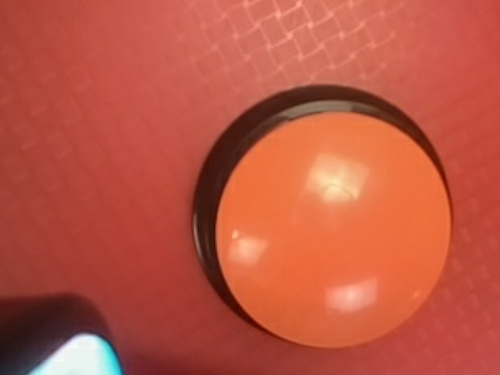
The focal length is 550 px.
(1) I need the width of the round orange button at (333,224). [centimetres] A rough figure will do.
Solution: 7 cm
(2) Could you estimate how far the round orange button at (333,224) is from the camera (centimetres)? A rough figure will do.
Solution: 15 cm
